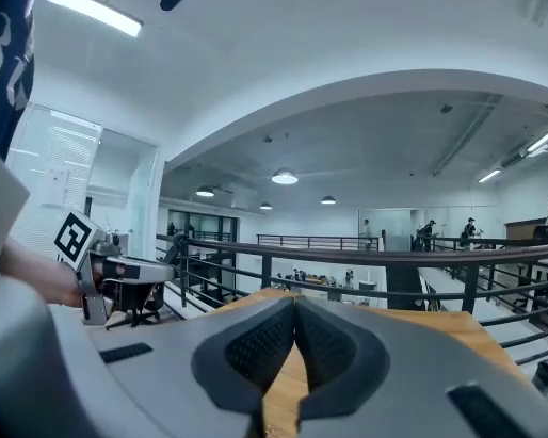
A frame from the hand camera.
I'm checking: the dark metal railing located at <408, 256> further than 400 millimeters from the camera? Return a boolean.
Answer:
True
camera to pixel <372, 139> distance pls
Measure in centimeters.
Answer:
323.7 centimeters.
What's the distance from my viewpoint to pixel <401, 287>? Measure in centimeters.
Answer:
379.2 centimeters.
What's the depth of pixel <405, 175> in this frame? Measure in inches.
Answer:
174.3 inches.
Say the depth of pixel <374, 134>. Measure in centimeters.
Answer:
306.8 centimeters.
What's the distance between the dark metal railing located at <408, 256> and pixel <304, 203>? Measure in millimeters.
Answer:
6048 millimeters.
